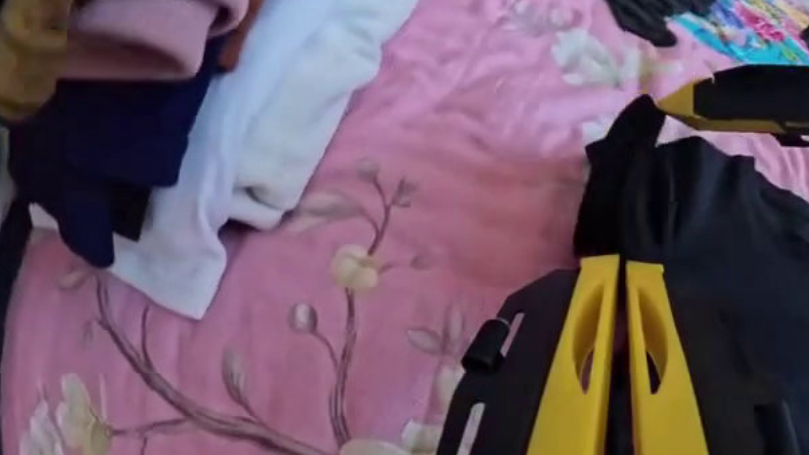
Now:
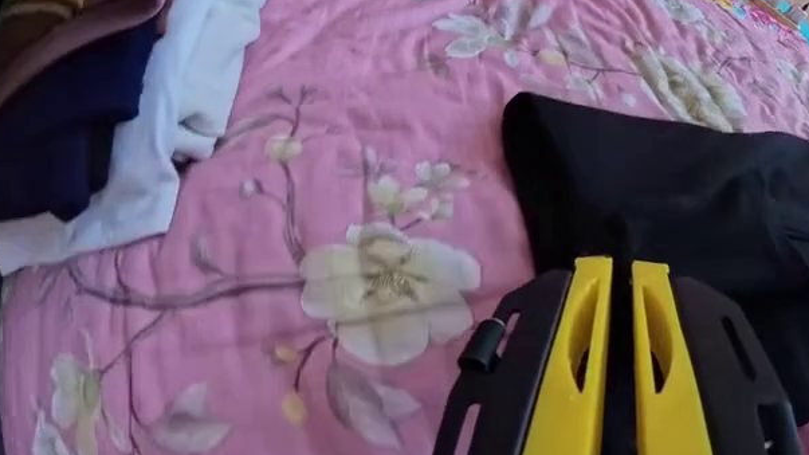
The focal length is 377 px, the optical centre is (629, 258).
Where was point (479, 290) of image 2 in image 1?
out of view
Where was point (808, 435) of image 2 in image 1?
out of view
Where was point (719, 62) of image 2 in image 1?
out of view
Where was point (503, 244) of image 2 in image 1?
out of view
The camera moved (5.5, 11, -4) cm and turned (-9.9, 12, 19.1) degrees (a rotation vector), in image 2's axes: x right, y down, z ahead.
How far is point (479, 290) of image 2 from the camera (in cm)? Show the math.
In image 1: out of view, so can't triangulate
Estimated depth ≈ 21.4 cm
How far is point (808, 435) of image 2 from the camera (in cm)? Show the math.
In image 1: out of view, so can't triangulate
Estimated depth ≈ 27.1 cm
